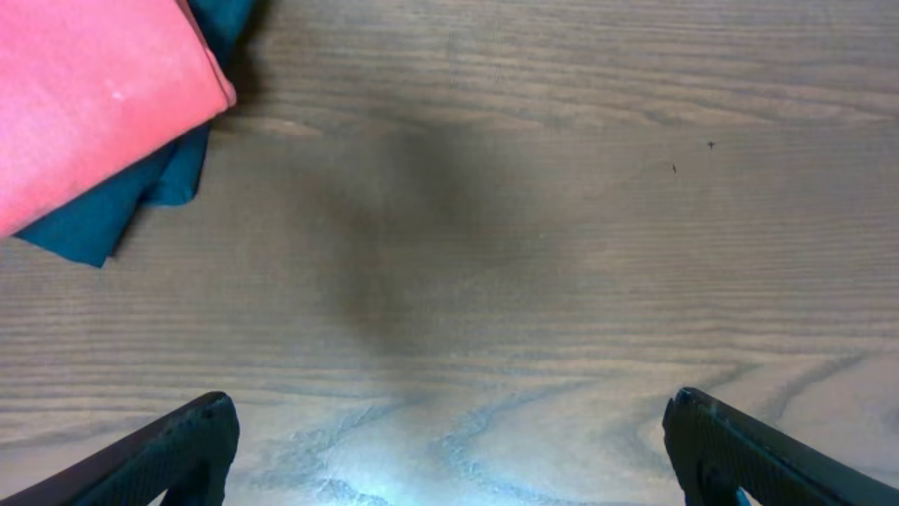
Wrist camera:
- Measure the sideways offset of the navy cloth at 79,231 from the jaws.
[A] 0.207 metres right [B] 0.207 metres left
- [B] 0.207 metres left
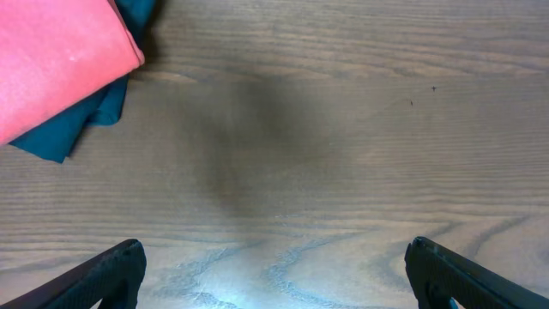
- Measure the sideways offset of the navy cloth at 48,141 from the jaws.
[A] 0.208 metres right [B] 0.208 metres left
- [B] 0.208 metres left
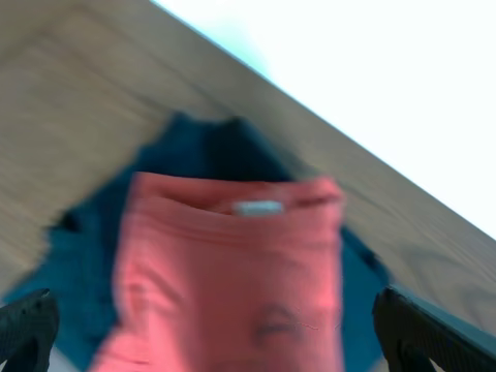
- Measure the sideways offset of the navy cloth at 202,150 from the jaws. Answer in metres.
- 0.017 metres left
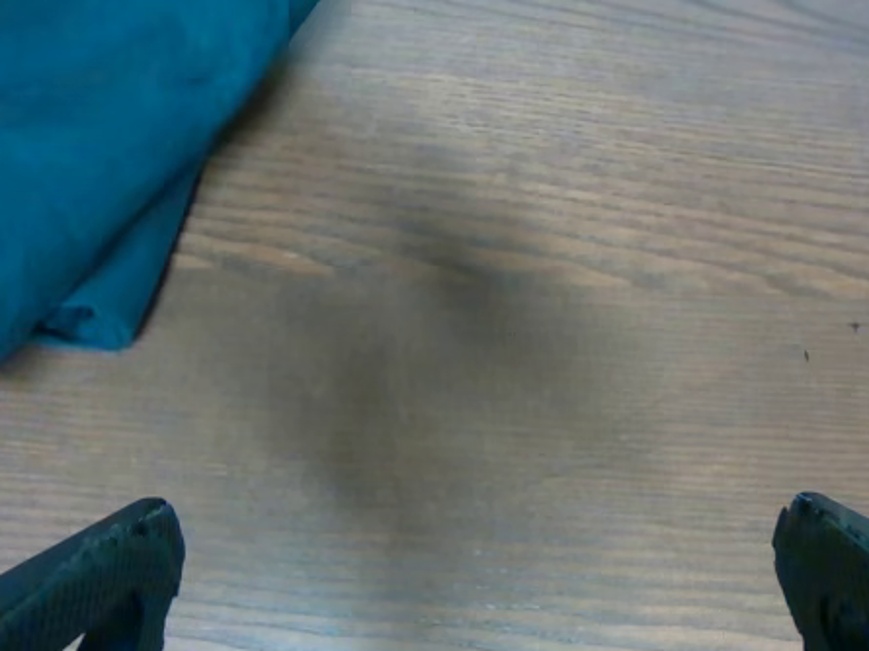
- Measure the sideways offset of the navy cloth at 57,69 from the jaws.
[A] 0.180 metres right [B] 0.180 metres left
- [B] 0.180 metres left
